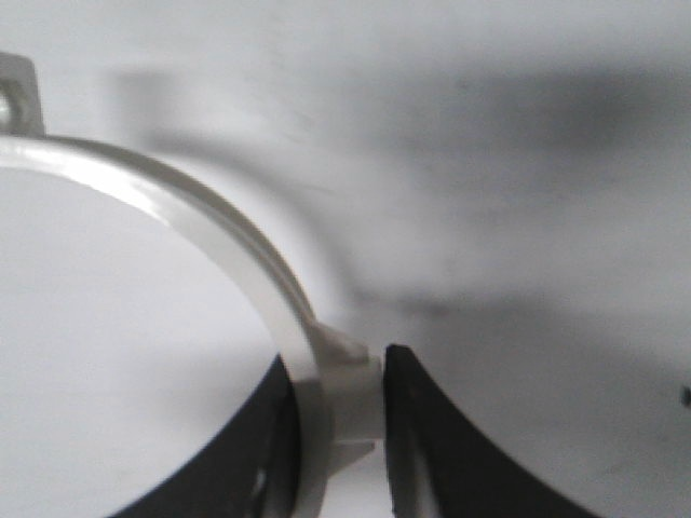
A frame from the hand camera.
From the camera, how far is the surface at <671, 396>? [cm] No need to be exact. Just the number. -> 14
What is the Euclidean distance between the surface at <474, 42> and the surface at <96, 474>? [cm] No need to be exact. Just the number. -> 16
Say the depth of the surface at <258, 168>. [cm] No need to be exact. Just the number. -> 14
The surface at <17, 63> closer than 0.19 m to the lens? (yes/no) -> Yes.
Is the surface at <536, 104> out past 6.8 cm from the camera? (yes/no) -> Yes.
